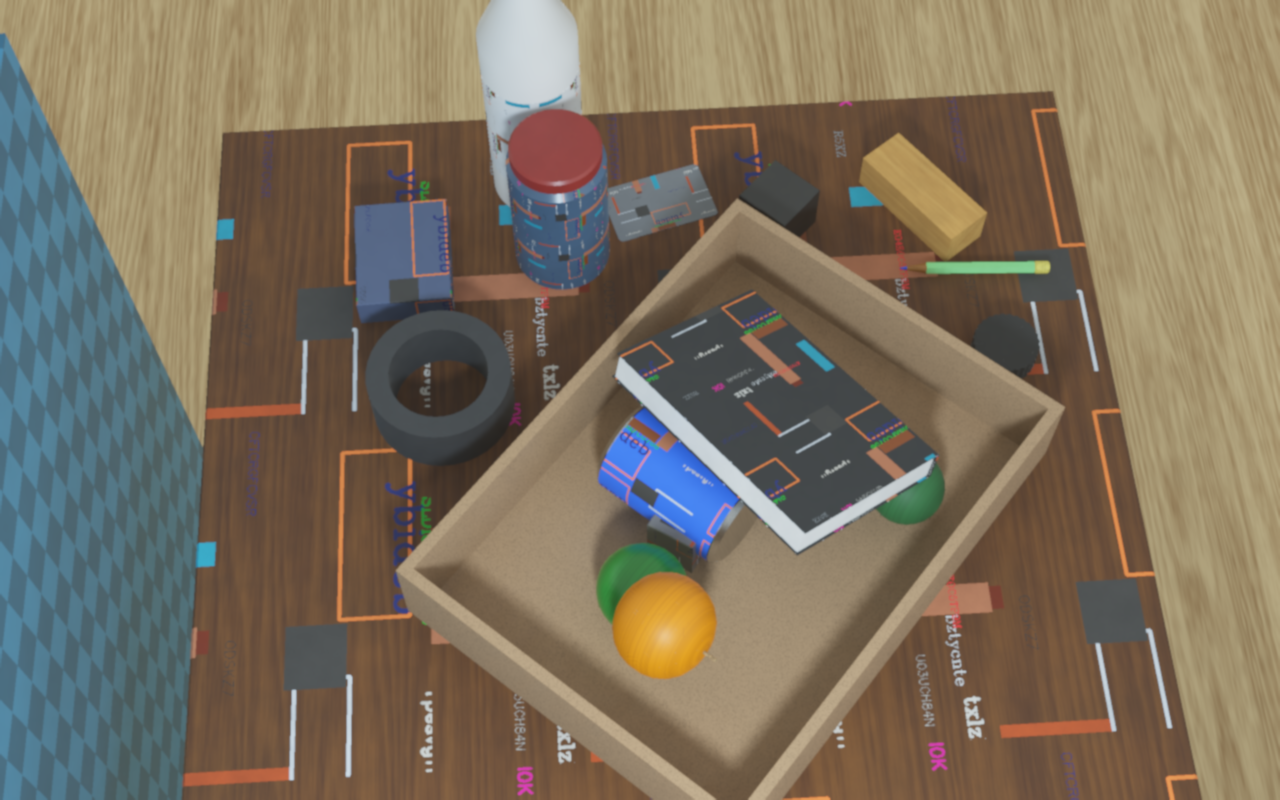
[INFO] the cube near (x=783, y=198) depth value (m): 1.45
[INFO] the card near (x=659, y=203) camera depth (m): 1.51
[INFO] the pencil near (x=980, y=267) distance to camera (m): 1.47
